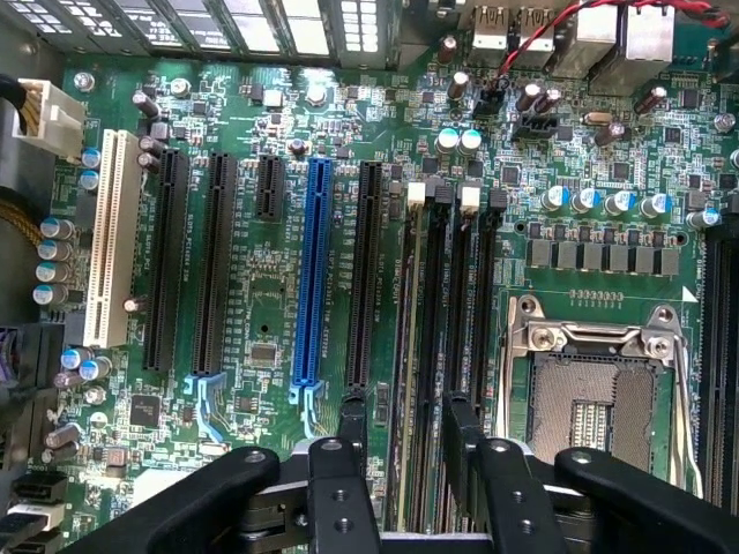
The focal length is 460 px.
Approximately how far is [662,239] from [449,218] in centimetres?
8.8

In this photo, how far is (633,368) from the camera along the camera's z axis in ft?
0.594

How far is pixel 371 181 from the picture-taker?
181 mm

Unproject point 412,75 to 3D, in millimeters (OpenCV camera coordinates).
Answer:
(19, -87, 191)

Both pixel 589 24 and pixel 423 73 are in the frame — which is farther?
pixel 423 73

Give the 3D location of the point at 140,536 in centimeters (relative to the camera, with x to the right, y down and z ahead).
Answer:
(-3.7, 4.1, 7.3)

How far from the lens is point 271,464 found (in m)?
0.098

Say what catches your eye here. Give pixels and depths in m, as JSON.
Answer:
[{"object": "CPU socket", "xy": [589, 369], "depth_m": 0.182}, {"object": "ram", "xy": [404, 346], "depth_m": 0.184}]

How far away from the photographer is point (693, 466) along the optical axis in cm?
17.7

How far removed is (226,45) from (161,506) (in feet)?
0.562

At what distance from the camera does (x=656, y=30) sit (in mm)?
160

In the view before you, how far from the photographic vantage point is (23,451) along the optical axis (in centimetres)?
17.2

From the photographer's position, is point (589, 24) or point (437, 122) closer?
point (589, 24)

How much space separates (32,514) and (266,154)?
6.73 inches

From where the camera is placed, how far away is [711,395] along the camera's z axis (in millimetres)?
178

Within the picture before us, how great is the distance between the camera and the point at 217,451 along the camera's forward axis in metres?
0.185

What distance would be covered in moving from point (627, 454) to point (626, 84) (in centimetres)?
14.7
